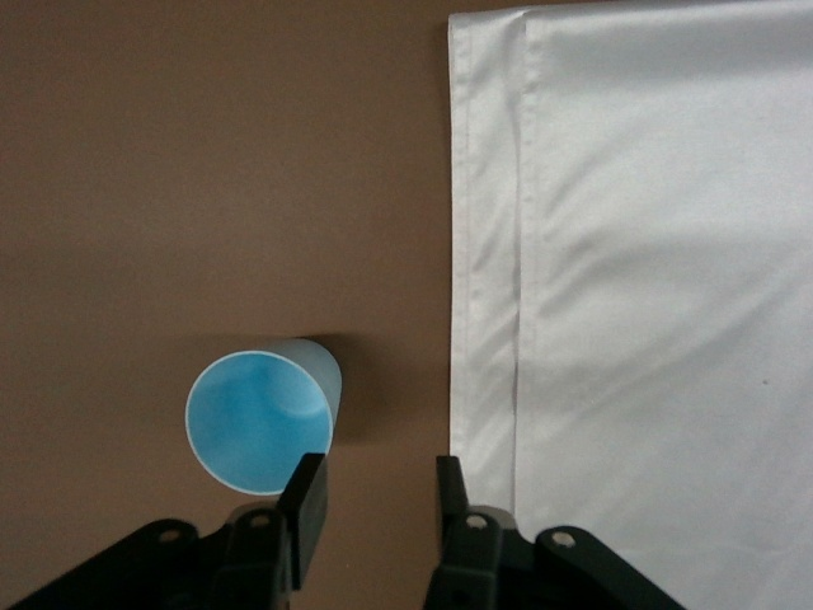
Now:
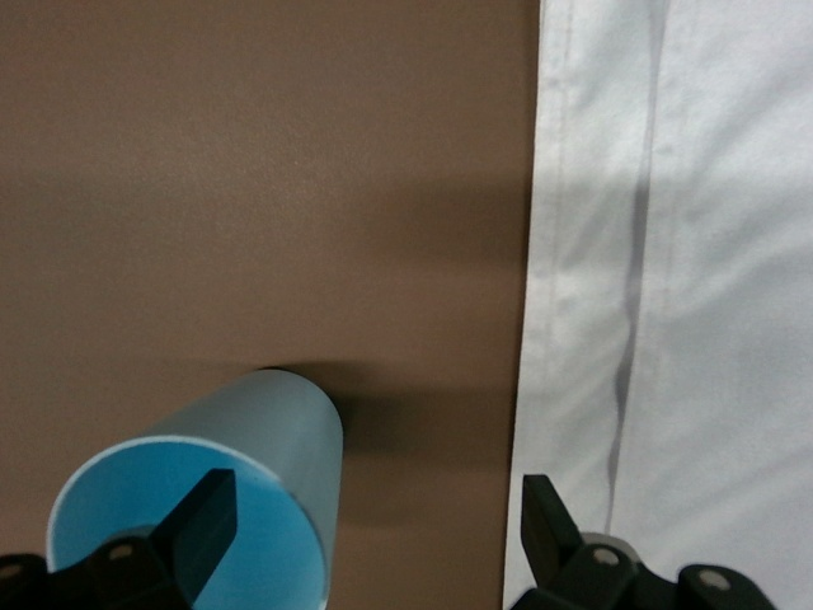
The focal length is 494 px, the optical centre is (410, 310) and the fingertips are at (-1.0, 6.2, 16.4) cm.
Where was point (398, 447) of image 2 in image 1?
[378, 389]
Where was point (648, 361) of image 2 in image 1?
[529, 326]
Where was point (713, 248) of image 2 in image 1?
[562, 255]
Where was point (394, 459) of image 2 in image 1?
[375, 397]
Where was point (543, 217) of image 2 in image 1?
[459, 240]
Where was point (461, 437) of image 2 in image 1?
[418, 382]
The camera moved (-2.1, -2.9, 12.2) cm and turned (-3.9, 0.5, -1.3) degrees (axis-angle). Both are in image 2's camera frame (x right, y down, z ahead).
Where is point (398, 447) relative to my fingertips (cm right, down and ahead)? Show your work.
Same point in image 1: (378, 389)
Lens distortion: small
Corrected for the turn = (378, 389) rotated by (3.9, -0.5, 1.3) degrees = (373, 354)
Parallax in y = 354 - 447 = -93 px
Pixels from centre = 354 - 310 = 44 px
Depth = (focal length · move down - pixels from centre · move ahead) / parallax = (494 · (-2.9) - 44 · 12.2) / (-93) = (-1432.6 - 536.8) / (-93) = -1969.4 / (-93) = 21.2 cm
Right of the camera = (x - centre x) · depth / focal length = (398 - 410) · 21.2 / 494 = -0.5 cm
Down from the camera = (y - centre y) · depth / focal length = (447 - 310) · 21.2 / 494 = 5.9 cm
Offset = (right, down, depth) - fingertips = (-0.5, 5.9, 21.2) - (-1.0, 6.2, 16.4) = (0.5, -0.3, 4.8) cm
Would the fingertips close on that exact spot? no
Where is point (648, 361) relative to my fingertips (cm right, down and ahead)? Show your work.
Same point in image 1: (529, 326)
Lens distortion: small
Corrected for the turn = (529, 326) rotated by (3.9, -0.5, 1.3) degrees = (524, 295)
Parallax in x = 524 - 648 = -124 px
Pixels from centre = 524 - 410 = 114 px
Depth = (focal length · move right - pixels from centre · move ahead) / parallax = (494 · (-2.1) - 114 · 12.2) / (-124) = (-1037.4 - 1390.8) / (-124) = -2428.2 / (-124) = 19.6 cm
Right of the camera = (x - centre x) · depth / focal length = (648 - 410) · 19.6 / 494 = 9.4 cm
Down from the camera = (y - centre y) · depth / focal length = (361 - 310) · 19.6 / 494 = 2.0 cm
Offset = (right, down, depth) - fingertips = (9.4, 2.0, 19.6) - (-1.0, 6.2, 16.4) = (10.4, -4.2, 3.2) cm
Would the fingertips close on that exact spot? no
